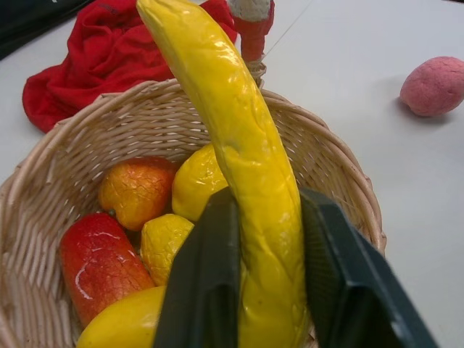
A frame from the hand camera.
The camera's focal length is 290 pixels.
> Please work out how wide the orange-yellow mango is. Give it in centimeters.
About 5.3 centimetres
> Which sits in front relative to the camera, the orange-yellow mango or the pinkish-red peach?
The orange-yellow mango
